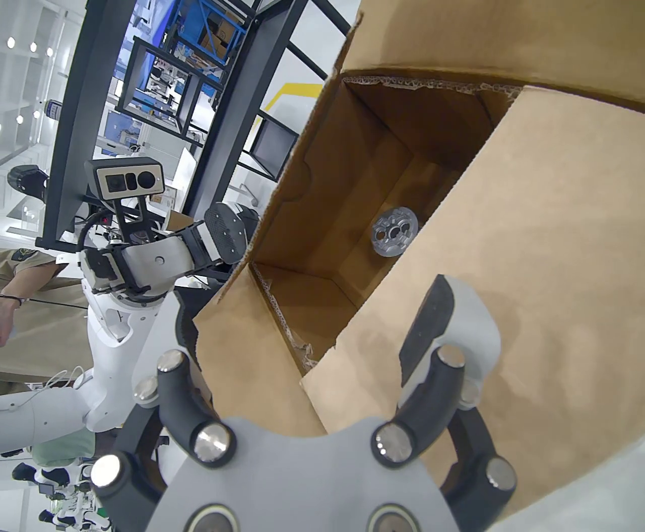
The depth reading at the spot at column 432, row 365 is 7.3 cm.
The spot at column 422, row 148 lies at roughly 29.8 cm from the camera.
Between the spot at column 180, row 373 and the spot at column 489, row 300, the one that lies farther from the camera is the spot at column 489, row 300.
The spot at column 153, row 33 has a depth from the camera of 183.3 cm.
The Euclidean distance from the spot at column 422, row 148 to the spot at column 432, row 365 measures 29.8 cm.
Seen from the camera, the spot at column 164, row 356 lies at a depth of 7.6 cm.
